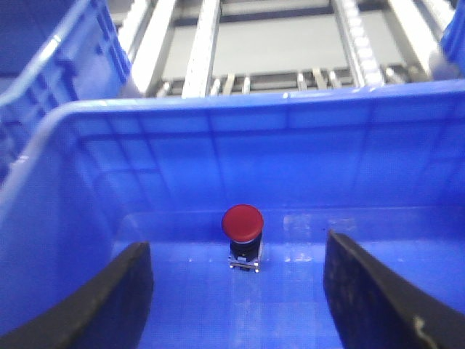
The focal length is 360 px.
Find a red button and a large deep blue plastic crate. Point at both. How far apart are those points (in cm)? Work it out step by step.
Red button: at (243, 221), depth ~ 33.0 cm
Large deep blue plastic crate: at (365, 163), depth ~ 35.1 cm
Gap across the image ~ 13.2 cm
Depth gap = 35.1 - 33.0 = 2.1 cm
Total distance = sqrt(gap across the image**2 + depth gap**2) = sqrt(13.2**2 + 2.1**2) = 13.4 cm
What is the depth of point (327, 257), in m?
0.113
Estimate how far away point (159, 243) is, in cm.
40.9
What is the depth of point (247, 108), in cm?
30.6
